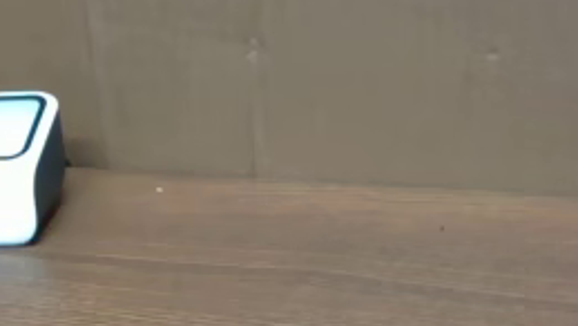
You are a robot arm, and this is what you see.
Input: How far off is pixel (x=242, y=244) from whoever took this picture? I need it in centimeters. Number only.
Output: 54.3
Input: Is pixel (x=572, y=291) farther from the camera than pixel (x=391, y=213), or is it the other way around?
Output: pixel (x=391, y=213)
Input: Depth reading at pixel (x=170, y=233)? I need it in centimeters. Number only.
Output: 56.1
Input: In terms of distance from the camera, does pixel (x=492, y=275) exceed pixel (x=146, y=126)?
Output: Nope
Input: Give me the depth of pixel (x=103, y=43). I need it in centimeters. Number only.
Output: 65.0
